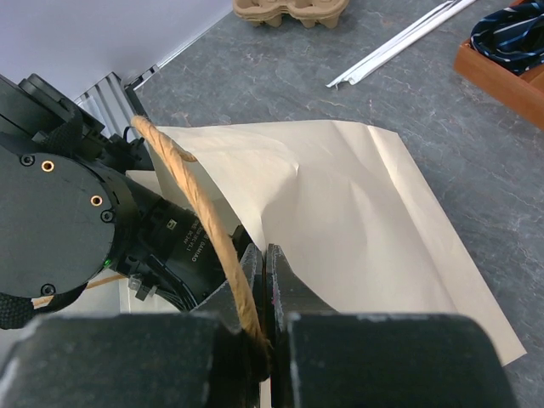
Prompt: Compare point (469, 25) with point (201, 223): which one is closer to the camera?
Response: point (201, 223)

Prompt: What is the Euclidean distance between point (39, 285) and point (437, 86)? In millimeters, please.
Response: 544

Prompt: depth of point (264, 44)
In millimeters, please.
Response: 625

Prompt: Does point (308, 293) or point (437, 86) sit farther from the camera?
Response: point (437, 86)

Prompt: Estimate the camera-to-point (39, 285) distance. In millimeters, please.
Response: 125

